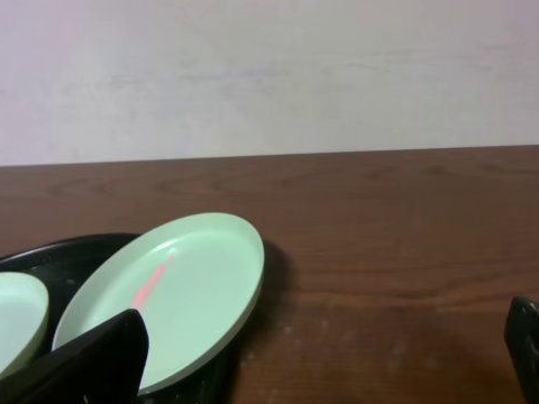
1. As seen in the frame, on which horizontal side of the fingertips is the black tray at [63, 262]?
Left.
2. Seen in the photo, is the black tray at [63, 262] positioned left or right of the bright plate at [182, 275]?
Left.
